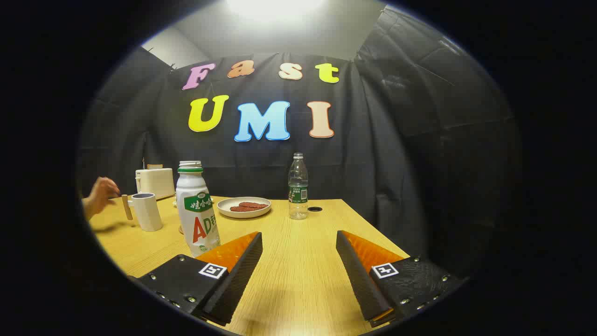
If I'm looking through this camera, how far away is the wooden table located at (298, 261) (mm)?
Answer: around 227mm
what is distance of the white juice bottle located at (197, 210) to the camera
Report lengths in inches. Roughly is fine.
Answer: around 6in
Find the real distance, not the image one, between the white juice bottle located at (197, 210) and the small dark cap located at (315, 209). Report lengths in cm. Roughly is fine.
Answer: around 45cm
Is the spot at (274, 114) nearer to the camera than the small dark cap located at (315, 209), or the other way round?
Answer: the small dark cap located at (315, 209)
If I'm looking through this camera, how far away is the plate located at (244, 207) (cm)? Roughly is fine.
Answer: around 50cm
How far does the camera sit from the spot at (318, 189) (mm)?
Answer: around 883mm
